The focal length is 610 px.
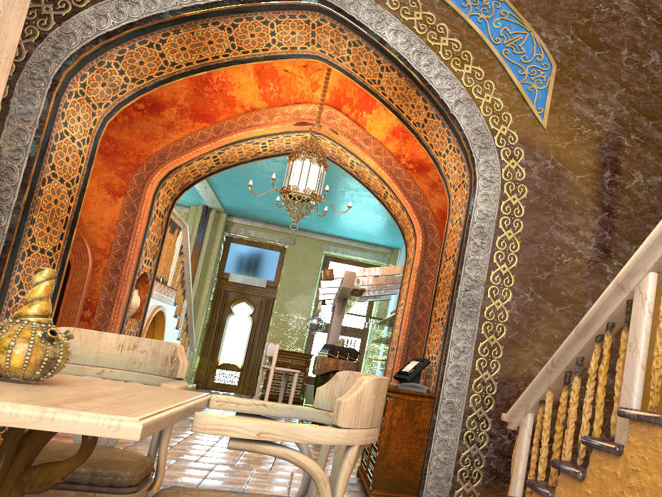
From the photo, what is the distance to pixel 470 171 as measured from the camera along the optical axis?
5855 mm

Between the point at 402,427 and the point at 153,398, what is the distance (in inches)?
149

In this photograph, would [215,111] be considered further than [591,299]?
Yes

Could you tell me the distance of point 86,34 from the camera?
5.74 metres

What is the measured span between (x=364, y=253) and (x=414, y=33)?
11.0 meters

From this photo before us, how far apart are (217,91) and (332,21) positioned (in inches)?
129

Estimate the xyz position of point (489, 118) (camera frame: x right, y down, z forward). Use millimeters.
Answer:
(1501, -1279, 5857)

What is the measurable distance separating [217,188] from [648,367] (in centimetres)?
1066

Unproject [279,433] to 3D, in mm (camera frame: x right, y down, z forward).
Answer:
(-131, 517, 1745)

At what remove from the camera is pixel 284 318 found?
1639 centimetres

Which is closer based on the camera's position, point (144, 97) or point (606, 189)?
point (606, 189)

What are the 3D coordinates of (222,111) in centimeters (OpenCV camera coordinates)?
(-143, -186, 912)

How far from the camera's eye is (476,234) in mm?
5543

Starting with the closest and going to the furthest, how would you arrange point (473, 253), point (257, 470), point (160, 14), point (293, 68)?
point (473, 253) < point (160, 14) < point (257, 470) < point (293, 68)

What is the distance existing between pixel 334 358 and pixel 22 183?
5.37 metres

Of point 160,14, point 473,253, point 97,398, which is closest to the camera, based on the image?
point 97,398

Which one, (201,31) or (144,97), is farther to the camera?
(144,97)

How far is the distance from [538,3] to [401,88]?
1.64m

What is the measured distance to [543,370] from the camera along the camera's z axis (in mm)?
3954

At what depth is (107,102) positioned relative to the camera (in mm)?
6613

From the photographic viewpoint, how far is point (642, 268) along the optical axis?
3.01m

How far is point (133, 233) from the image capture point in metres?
8.72

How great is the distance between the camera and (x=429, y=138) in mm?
6639
